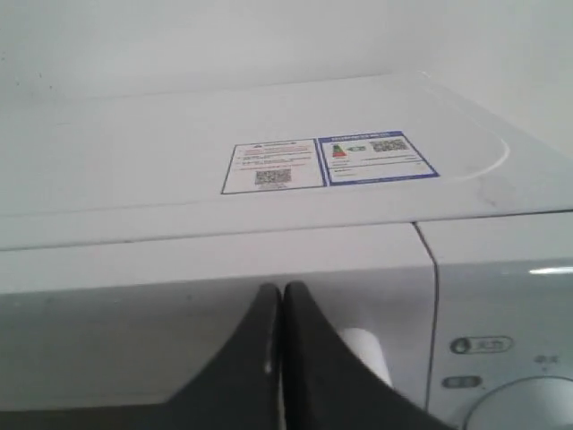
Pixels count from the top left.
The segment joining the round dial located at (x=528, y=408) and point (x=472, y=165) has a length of 9.2 centimeters.
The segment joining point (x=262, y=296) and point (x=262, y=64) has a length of 36.5 centimeters.
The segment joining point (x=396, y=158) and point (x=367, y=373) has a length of 14.1 centimeters.
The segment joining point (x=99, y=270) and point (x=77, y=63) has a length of 36.6 centimeters.
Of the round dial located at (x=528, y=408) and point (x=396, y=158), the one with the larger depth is point (x=396, y=158).
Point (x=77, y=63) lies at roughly 43.5 centimeters from the camera.
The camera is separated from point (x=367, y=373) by 7.4 centimeters.
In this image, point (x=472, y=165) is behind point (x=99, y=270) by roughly 5.0 centimeters.
